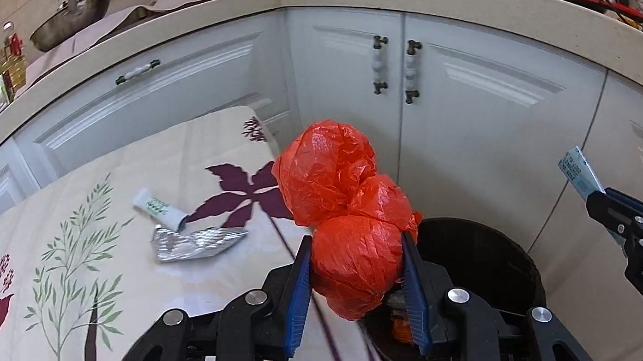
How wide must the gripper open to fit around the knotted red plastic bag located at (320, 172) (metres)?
0.035 metres.
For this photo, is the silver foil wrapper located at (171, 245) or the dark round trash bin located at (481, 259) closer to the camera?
The silver foil wrapper.
